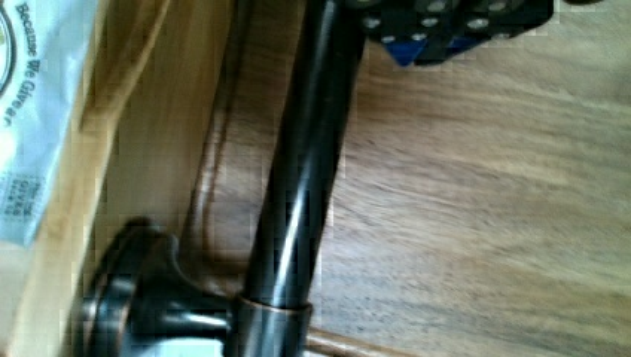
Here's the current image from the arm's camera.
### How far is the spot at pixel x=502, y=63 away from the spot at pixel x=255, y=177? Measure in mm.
129

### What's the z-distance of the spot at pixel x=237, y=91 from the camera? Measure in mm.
217

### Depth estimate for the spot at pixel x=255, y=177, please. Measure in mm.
215

